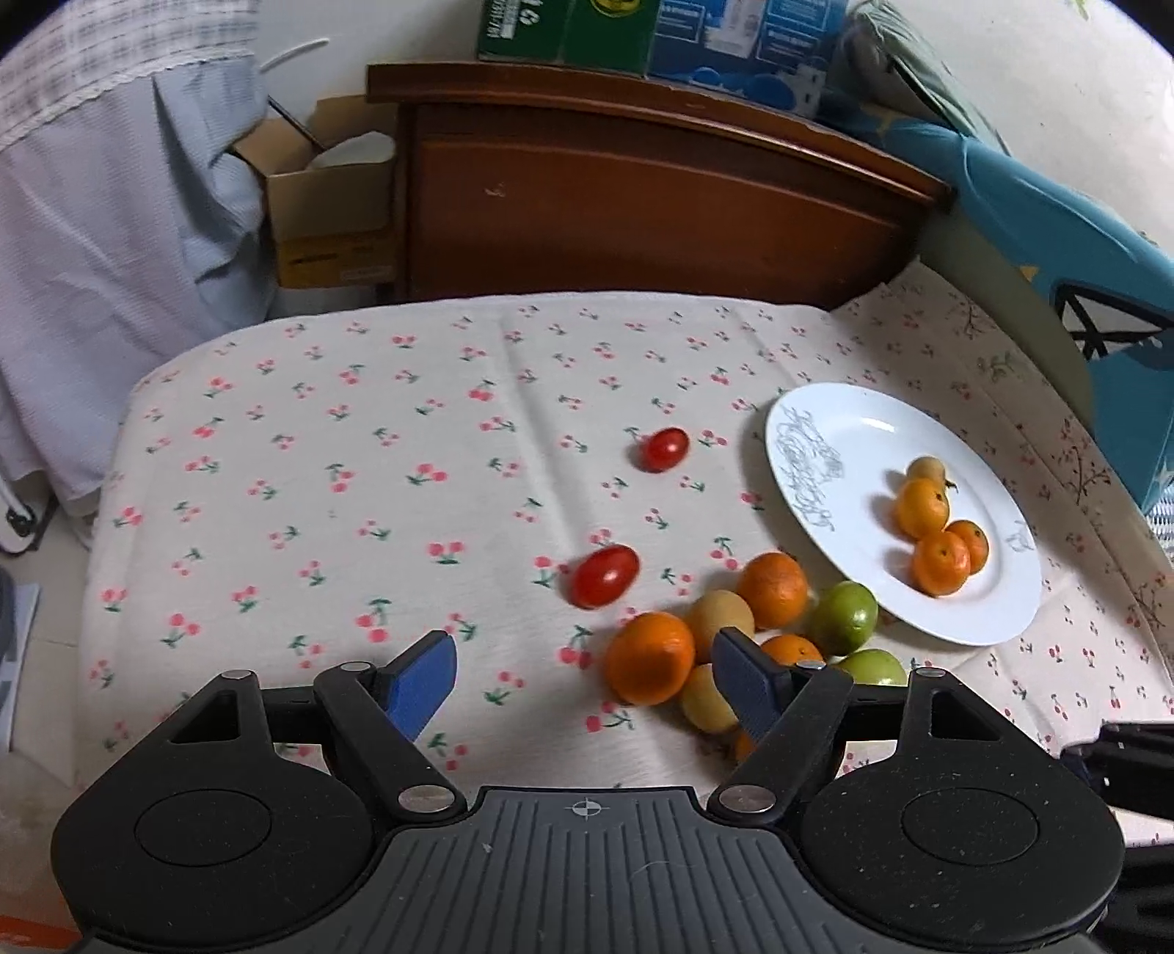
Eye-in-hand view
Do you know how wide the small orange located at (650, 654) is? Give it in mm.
~34 millimetres

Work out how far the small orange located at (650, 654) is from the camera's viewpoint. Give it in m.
~0.178 metres

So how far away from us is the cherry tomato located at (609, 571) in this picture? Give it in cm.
~20.9 centimetres

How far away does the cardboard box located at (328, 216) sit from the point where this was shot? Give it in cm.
~43.2 centimetres

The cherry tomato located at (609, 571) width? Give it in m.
~0.020 metres

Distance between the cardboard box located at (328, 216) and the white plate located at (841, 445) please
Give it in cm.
~48.9 centimetres

